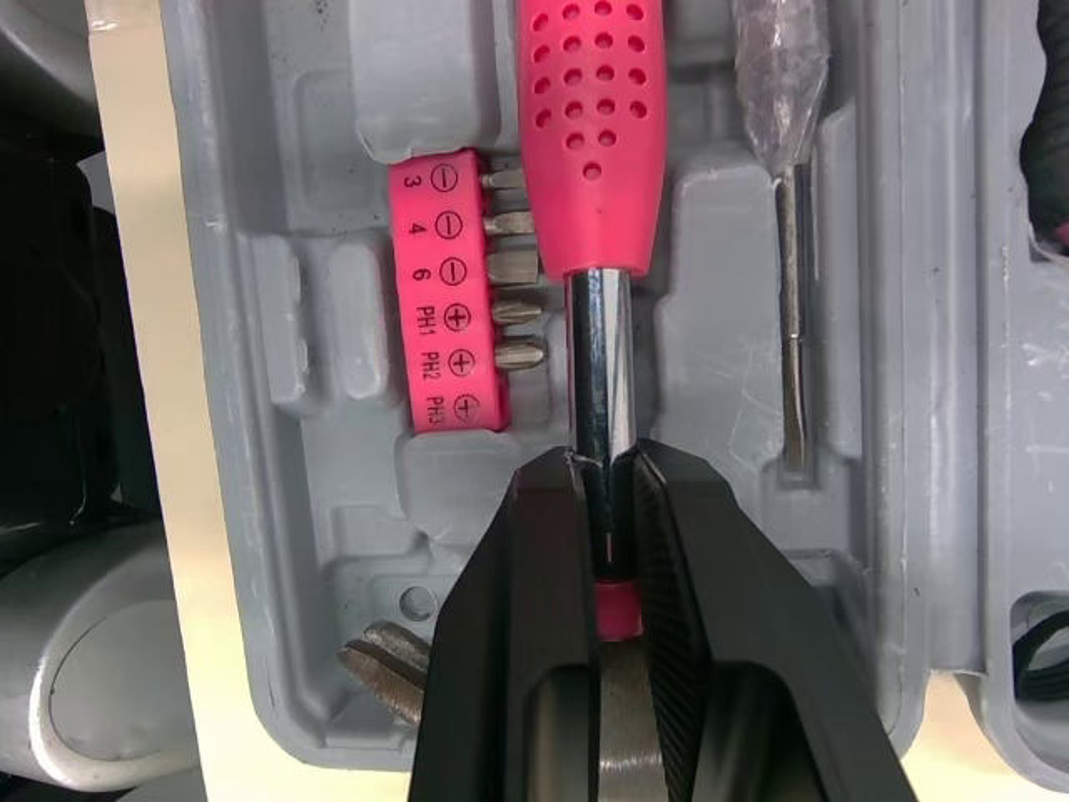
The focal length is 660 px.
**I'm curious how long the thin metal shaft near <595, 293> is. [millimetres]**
44 mm

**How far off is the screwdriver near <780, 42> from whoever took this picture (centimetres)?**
10 cm

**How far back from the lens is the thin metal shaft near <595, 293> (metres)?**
0.09 m

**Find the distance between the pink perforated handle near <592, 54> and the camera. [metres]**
0.09 m

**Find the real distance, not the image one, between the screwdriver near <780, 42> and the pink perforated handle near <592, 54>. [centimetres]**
3 cm

